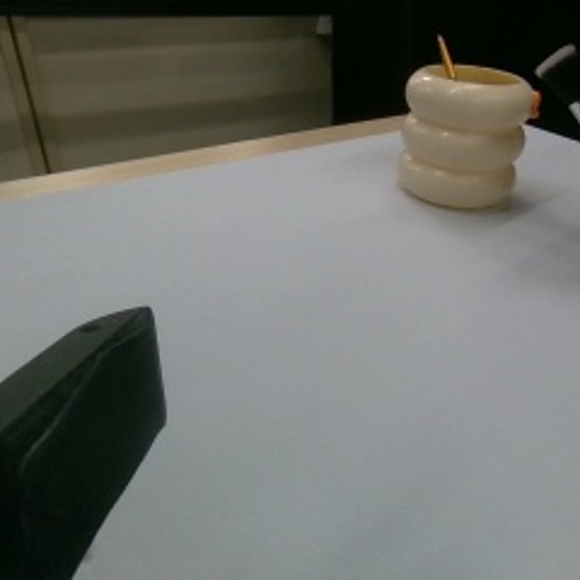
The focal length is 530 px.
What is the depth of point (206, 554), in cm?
17.6
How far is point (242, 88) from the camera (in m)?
1.66
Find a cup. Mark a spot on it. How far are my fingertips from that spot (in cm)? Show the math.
Where the fingertips would meet: pixel (404, 325), depth ≈ 11.4 cm
Cup: pixel (472, 109), depth ≈ 38.5 cm
Ahead = object depth - fingertip depth = 38.5 - 11.4 = 27.1 cm
Right of the fingertips ≈ 7.3 cm
Down from the fingertips ≈ -14.0 cm
Distance = √(ahead² + right² + down²) = √(27.1² + 7.3² + (-14.0)²) = 31.4 cm
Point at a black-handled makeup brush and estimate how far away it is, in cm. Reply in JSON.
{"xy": [561, 73], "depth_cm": 31.7}
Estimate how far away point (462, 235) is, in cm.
39.5
